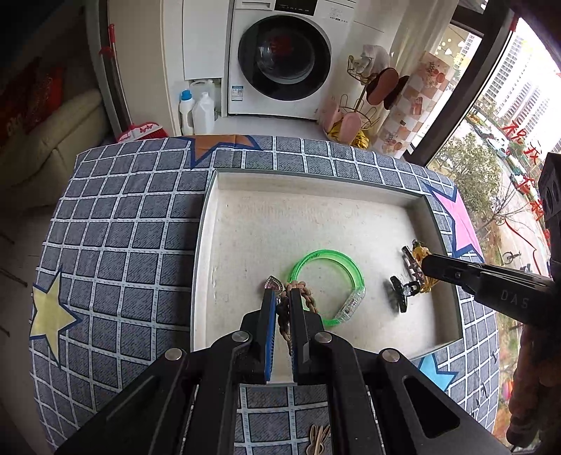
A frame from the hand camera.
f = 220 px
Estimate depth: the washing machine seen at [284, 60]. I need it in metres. roughly 0.79 m
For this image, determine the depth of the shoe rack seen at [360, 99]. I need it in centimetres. roughly 103 cm
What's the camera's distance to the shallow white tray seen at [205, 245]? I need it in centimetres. roughly 20 cm
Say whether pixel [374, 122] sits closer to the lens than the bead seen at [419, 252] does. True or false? false
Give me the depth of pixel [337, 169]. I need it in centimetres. roughly 30 cm
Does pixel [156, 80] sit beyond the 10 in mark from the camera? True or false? true
